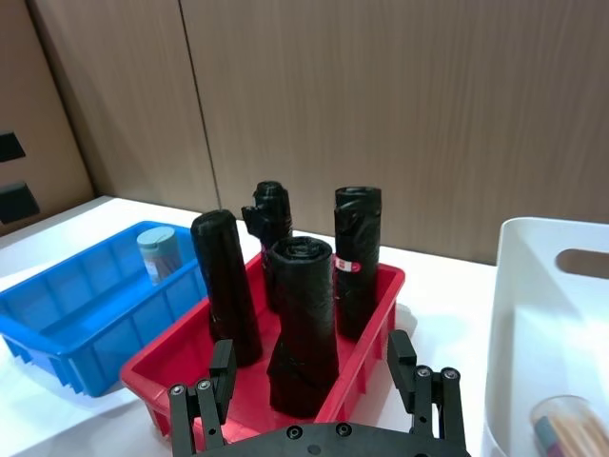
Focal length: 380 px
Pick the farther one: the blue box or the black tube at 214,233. The blue box.
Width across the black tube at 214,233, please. 3.8 centimetres.
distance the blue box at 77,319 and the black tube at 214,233 28.5 centimetres.
